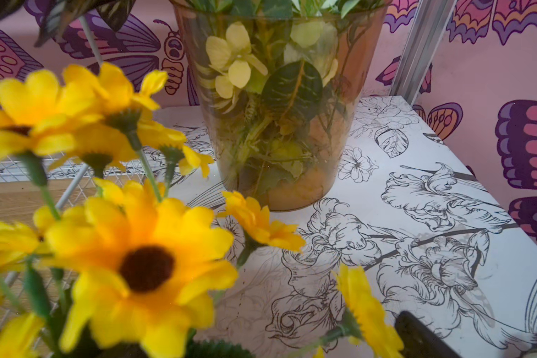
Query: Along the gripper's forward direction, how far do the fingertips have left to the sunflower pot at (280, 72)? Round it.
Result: approx. 10 cm
